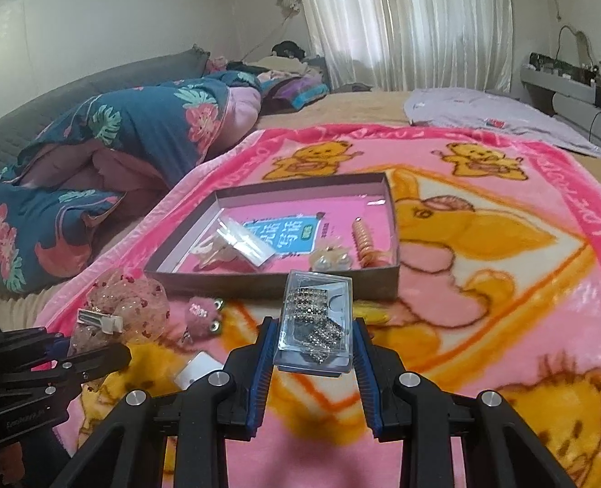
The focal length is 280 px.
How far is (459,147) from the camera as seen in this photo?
54.9 cm

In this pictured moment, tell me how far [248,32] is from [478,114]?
261.8 centimetres

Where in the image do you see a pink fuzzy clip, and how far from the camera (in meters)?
[200, 316], 0.243 meters

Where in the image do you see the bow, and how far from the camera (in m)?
(130,302), 0.163 m

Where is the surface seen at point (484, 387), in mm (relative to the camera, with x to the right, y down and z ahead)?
(141, 109, 159)

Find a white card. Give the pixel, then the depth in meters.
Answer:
[196, 370], 0.210 meters

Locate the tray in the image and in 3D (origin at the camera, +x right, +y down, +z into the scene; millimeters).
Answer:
[271, 279], at (-28, 34, 266)

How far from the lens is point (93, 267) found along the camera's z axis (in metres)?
0.41

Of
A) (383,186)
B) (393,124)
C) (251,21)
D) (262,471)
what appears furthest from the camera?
(251,21)

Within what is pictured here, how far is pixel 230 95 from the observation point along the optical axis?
739 mm

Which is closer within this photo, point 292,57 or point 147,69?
point 147,69

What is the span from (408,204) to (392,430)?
379 mm

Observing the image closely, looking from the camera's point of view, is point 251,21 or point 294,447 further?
point 251,21

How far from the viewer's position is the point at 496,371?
0.17 meters

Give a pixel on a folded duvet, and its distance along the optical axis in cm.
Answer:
[102, 159], 56.2 cm

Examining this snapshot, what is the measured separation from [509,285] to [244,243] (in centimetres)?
30.8

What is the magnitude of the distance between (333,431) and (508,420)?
0.15m

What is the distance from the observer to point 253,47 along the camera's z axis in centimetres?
234.9

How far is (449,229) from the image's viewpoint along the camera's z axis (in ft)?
1.07

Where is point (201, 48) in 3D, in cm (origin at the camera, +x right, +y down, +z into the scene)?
(-81.9, -159.7, 175.5)

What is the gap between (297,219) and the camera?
40.5cm

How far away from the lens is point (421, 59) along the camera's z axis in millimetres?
1999
